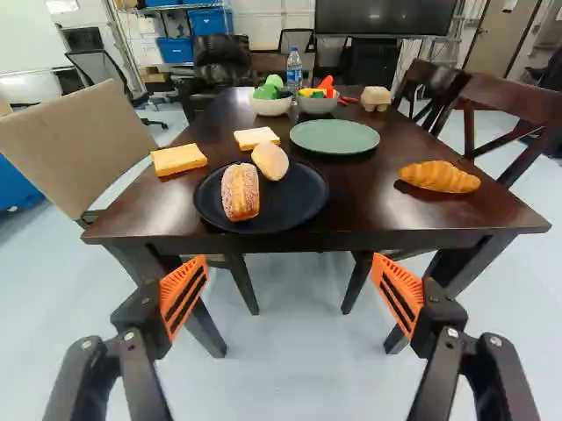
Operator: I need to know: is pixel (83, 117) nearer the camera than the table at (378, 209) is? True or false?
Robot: false
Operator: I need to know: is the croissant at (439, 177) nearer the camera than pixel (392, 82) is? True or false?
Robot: true
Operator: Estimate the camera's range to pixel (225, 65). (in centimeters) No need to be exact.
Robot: Close to 264 cm.
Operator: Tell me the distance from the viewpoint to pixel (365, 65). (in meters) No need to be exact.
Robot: Somewhere near 2.95 m.
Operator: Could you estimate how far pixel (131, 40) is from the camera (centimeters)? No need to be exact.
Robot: 282 cm.
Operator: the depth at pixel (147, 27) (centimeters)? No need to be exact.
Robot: Maybe 271 cm.
